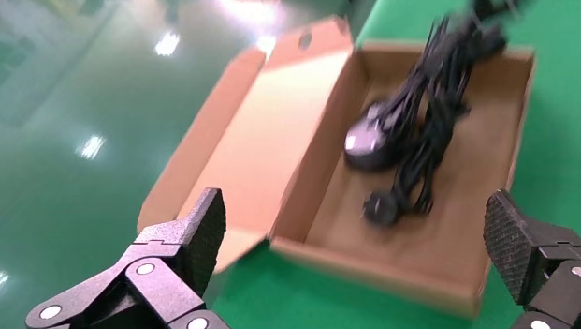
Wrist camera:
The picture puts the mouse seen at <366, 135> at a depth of 15.7 in.
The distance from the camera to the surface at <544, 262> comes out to 4.2 in.
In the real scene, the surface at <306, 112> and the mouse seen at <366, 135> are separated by 4.7 in, point to point.
